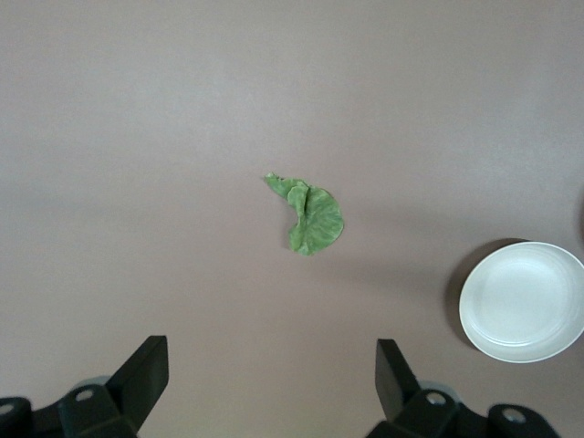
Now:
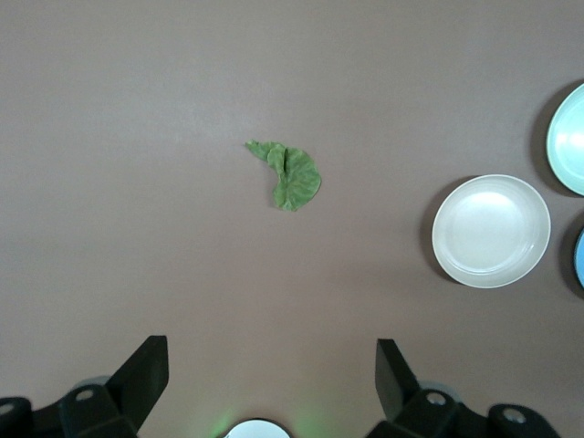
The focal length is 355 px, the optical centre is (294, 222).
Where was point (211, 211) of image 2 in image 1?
[218, 245]
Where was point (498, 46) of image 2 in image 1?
[561, 99]
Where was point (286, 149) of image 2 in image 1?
[310, 188]
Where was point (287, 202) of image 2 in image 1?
[304, 246]
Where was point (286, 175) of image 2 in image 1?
[306, 217]
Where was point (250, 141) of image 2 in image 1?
[270, 175]
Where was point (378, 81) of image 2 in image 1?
[420, 124]
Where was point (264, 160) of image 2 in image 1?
[283, 197]
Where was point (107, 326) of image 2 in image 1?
[93, 353]
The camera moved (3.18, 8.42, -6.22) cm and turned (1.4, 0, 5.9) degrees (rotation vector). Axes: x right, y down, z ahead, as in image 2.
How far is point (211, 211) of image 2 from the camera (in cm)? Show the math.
In image 1: (218, 245)
Lens distortion: small
With the camera's turn undone = (218, 245) rotated by (-1.4, 0, -5.9) degrees = (221, 261)
Disparity in y = 261 − 211 = 50 px
Pixels from centre = 261 − 222 = 39 px
Depth = (focal length × move down − pixels from centre × move ahead) ÷ disparity = (355 × 8.42 − 39 × (-6.22)) ÷ 50 = (2989.1 − (-242.58)) ÷ 50 = 3231.68 ÷ 50 = 64.6 cm
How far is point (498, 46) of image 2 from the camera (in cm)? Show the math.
In image 1: (561, 99)
Lens distortion: small
With the camera's turn undone = (561, 99) rotated by (-1.4, 0, -5.9) degrees = (545, 82)
Disparity in x = 545 − 498 = 47 px
Pixels from centre = 545 − 294 = 251 px
Depth = (focal length × move right − pixels from centre × move ahead) ÷ disparity = (355 × 3.18 − 251 × (-6.22)) ÷ 47 = (1128.9 − (-1561.22)) ÷ 47 = 2690.12 ÷ 47 = 57.2 cm
